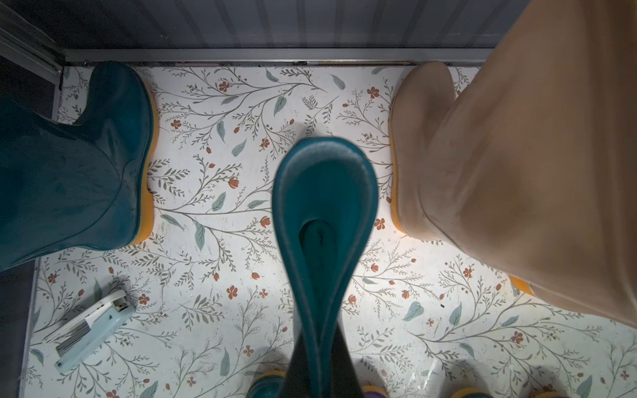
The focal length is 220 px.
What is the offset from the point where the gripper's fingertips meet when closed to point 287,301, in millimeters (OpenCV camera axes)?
(-44, 88, 224)

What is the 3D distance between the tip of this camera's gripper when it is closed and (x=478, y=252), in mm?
129

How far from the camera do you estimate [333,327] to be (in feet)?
0.216

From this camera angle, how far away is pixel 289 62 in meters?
0.359

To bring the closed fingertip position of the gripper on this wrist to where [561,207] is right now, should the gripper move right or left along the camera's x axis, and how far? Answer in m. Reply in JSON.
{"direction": "right", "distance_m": 0.107}

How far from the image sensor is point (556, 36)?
104mm

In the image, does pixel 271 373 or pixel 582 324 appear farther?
pixel 582 324

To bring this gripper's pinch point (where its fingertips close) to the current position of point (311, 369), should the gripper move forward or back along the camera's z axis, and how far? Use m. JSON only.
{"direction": "back", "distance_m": 0.032}

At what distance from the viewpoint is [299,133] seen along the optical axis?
1.128 ft

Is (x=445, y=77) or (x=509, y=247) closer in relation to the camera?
(x=509, y=247)

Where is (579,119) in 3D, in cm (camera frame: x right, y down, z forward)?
(10.8, -3.0, 9.2)

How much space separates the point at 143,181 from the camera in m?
0.313

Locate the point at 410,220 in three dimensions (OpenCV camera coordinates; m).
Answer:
(0.112, 0.025, 0.272)

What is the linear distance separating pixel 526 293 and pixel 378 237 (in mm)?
225

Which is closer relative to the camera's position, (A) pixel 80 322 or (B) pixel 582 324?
(A) pixel 80 322

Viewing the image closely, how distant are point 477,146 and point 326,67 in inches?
10.69

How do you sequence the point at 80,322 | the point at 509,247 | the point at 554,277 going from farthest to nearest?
1. the point at 80,322
2. the point at 509,247
3. the point at 554,277

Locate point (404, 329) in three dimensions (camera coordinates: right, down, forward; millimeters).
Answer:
(122, 174, 315)

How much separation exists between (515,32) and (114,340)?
0.525 meters

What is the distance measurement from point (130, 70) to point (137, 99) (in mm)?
43

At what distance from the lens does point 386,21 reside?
0.334 metres

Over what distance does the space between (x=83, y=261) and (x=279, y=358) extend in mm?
314

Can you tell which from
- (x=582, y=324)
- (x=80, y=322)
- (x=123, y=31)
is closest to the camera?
(x=80, y=322)

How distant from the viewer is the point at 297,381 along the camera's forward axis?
6.2cm

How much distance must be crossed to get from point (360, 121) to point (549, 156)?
0.860 ft

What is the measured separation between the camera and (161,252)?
0.326 meters

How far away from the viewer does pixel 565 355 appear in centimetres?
31.2
